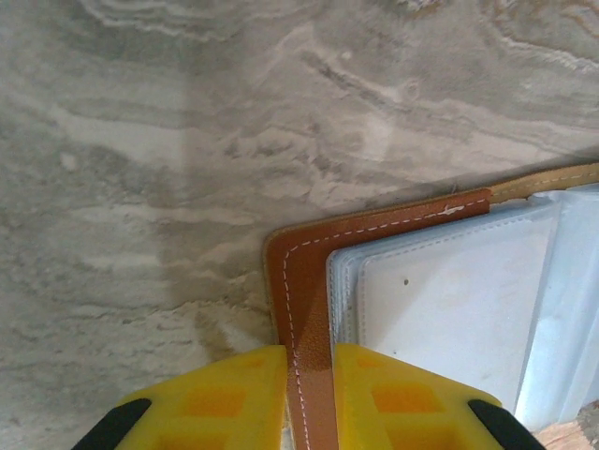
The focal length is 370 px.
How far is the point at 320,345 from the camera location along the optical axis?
0.091m

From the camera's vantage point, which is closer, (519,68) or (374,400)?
(374,400)

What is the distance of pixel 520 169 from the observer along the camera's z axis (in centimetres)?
9.8

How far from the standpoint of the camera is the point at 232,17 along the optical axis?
0.201 feet

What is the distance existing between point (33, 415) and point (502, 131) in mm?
126

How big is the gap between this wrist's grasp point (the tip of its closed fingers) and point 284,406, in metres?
0.014

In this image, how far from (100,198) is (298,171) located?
0.123ft

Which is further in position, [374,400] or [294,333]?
[294,333]

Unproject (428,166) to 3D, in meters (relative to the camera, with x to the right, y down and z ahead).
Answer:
(0.029, -0.014, 0.087)

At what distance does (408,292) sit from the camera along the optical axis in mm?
89

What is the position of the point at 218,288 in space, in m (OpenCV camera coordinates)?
(-0.019, 0.014, 0.081)

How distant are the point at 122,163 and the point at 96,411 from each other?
0.192 feet

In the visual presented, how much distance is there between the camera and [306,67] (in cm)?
6.9

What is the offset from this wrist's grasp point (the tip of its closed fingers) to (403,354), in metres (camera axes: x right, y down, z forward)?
(0.025, -0.001, 0.005)

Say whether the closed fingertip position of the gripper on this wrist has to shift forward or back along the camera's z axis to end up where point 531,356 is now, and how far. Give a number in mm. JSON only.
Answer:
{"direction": "forward", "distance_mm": 21}

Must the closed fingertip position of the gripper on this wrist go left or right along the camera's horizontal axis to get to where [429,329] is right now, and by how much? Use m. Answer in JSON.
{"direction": "right", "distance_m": 0.031}

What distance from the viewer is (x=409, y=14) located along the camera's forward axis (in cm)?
7.1

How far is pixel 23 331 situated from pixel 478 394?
0.086 metres

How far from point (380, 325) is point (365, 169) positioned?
39 millimetres

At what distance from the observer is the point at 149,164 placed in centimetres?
6.6

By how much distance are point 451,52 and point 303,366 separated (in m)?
0.080

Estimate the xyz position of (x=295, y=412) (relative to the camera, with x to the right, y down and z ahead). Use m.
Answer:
(-0.002, 0.050, 0.097)

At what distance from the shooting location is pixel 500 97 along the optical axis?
8.6 centimetres

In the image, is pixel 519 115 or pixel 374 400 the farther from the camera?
pixel 519 115

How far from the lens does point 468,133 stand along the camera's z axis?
0.286 feet
